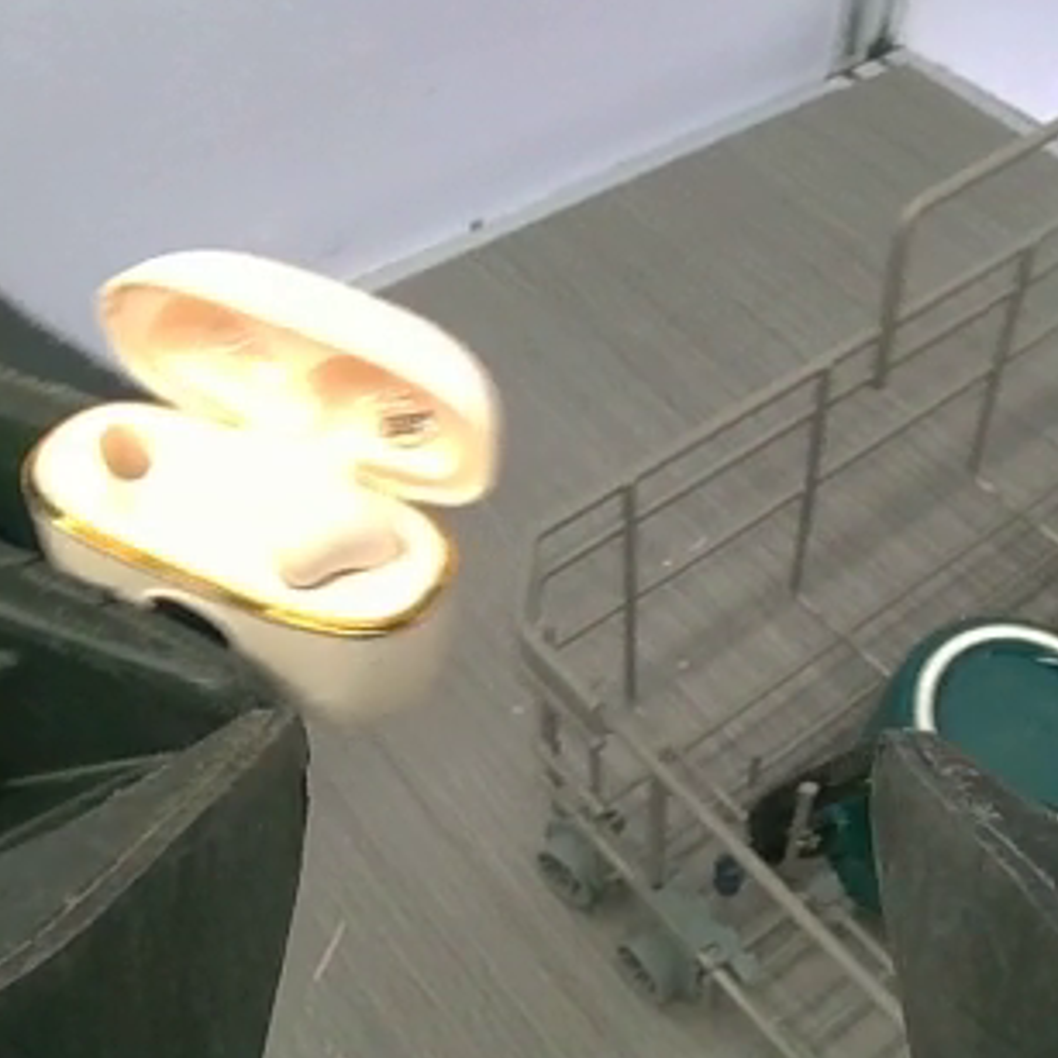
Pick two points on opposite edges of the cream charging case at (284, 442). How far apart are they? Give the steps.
Physical size ~ 4.3 cm
Edges: (207, 623), (352, 288)
Size in pixels = sqrt((352 - 207)**2 + (623 - 288)**2) = 365 px
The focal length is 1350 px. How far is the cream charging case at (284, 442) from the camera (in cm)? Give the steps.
Distance = focal length * physical size / size in pixels = 1350 * 4.3 / 365 = 15.9 cm
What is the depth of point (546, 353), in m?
0.69
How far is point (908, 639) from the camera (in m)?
0.57
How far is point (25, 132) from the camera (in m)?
0.63
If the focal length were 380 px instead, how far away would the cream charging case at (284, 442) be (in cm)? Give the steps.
Distance = focal length * physical size / size in pixels = 380 * 4.3 / 365 = 4.5 cm
